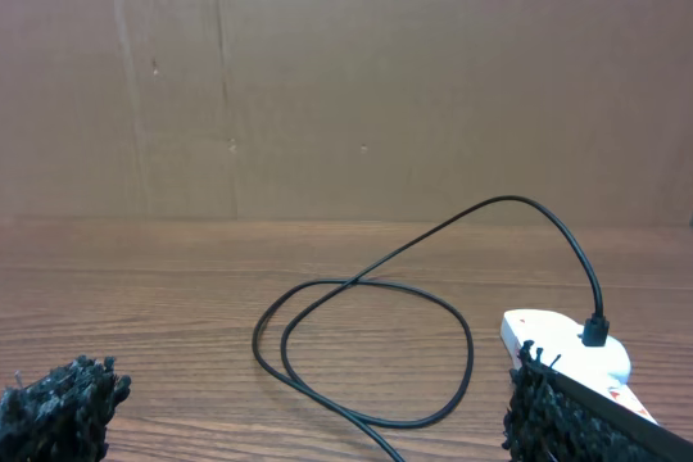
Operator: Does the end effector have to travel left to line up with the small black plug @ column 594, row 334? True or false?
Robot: False
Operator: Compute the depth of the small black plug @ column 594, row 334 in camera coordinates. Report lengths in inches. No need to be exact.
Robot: 11 inches
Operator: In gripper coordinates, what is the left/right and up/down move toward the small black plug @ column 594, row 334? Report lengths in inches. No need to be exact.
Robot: 8 inches to the right, 5 inches down
